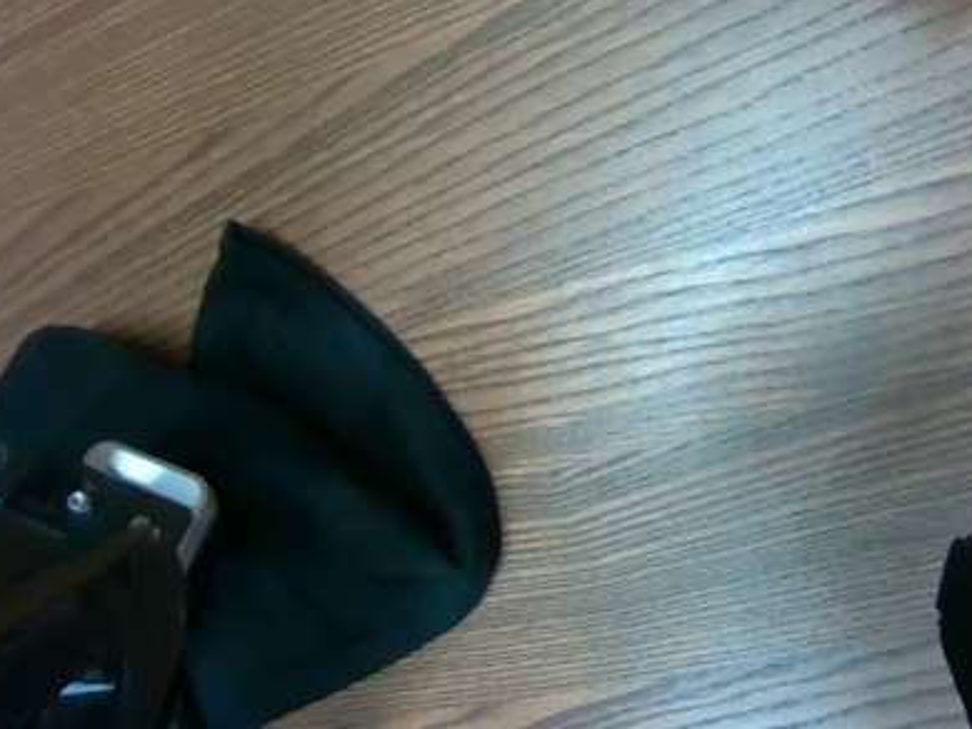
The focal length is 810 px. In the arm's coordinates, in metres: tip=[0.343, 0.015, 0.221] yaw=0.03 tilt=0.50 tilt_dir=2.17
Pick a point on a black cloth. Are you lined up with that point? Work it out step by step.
Black cloth: at (303, 415)
Going straight down, the gripper lands at: (727, 360)
Gap right in the image: about -0.184 m
Gap up in the image: about -0.031 m
Image right, in the arm's axes = (cos(yaw), sin(yaw)) = (cos(0.03), sin(0.03)) = (1.000, 0.030)
Image up, in the arm's axes = (-sin(yaw), cos(yaw)) = (-0.030, 1.000)
Move = gap right * image right + gap up * image up = -0.184 * (1.000, 0.030) + (-0.031) * (-0.030, 1.000) = (-0.183, -0.037) m
New position = tip + move = (0.343, 0.015) + (-0.183, -0.037) = (0.160, -0.022) m
Distance to move = sqrt((-0.183)^2 + (-0.037)^2) = 0.187 m
Lined up (within 0.02 m)? 0.187 >= 0.02, so no
